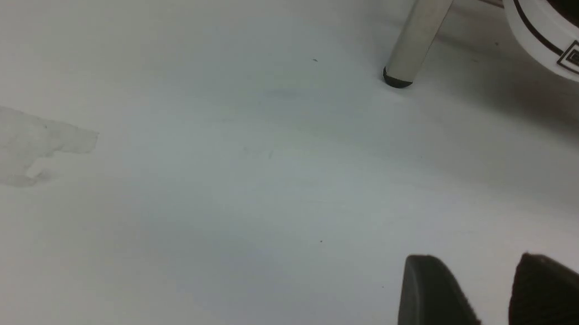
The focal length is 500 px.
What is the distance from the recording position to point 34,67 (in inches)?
11.76

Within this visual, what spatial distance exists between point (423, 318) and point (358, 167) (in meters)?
0.22

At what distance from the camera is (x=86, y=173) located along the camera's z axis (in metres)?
0.26

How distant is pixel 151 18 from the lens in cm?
36.0

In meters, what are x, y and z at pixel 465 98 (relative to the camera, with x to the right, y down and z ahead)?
(0.134, -0.049, 0.387)

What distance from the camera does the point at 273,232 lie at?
257 millimetres

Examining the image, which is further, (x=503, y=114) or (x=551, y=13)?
(x=503, y=114)

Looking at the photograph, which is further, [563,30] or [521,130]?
[521,130]

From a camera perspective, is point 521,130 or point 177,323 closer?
point 177,323

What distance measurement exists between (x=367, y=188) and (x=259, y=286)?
96 mm

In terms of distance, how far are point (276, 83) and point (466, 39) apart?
8.16 inches

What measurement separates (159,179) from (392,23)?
27.1cm

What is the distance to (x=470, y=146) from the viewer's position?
0.35m

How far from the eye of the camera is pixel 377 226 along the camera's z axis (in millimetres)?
277

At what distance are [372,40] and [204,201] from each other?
22.4cm

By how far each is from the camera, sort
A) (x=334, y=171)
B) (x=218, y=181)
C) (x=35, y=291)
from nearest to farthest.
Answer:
(x=35, y=291) → (x=218, y=181) → (x=334, y=171)

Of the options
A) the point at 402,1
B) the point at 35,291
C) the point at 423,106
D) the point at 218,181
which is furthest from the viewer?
the point at 402,1

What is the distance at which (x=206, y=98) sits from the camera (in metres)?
0.32

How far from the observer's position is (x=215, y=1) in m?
0.40

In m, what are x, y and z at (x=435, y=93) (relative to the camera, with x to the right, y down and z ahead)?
(0.110, -0.053, 0.383)

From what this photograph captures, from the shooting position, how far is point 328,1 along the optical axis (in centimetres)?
44.0

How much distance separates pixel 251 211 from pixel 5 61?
0.565ft

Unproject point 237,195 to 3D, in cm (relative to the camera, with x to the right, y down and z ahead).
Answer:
(-2.8, 1.8, 26.9)
